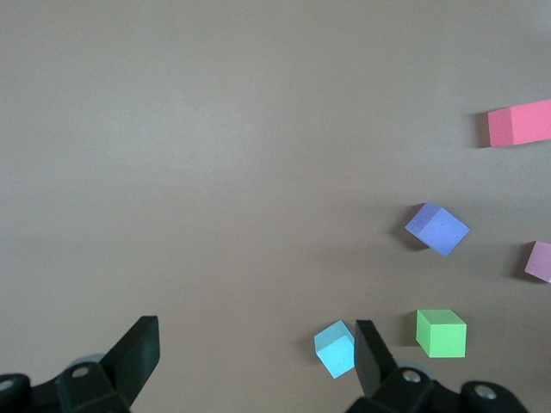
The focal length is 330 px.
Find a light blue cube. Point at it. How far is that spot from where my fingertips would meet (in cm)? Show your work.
Where the fingertips would meet: at (257, 336), depth: about 16.4 cm
Light blue cube: at (335, 349), depth: about 56.9 cm
Ahead = object depth - fingertip depth = 56.9 - 16.4 = 40.5 cm
Right of the fingertips: about 10.8 cm
Down from the fingertips: about 17.7 cm
Distance = sqrt(ahead^2 + right^2 + down^2) = sqrt(40.5^2 + 10.8^2 + 17.7^2) = 45.5 cm
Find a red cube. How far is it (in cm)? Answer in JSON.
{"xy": [520, 123], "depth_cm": 51.3}
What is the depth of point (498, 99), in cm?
56.7
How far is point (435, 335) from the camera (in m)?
0.561
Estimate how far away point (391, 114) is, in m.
0.576
